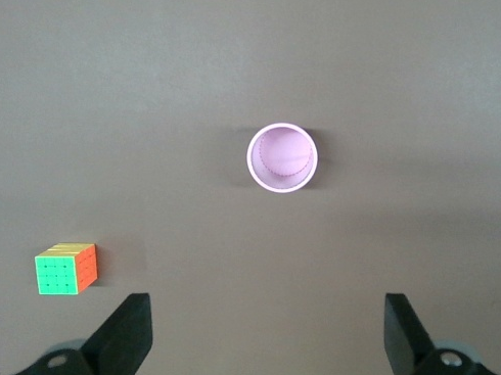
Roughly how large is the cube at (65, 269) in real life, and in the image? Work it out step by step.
True size: about 7.7 cm
Edge pixels: (65, 243), (65, 293)
Size in the image = 293 - 243 = 50 px
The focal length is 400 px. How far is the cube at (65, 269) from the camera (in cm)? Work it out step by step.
Distance from the camera = focal length * true size / size in the image = 400 * 7.7 / 50 = 61.6 cm
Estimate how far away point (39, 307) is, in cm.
65.4
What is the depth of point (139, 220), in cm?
62.7
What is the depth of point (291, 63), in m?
0.584
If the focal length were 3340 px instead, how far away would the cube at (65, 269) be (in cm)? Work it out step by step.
Distance from the camera = focal length * true size / size in the image = 3340 * 7.7 / 50 = 514.4 cm
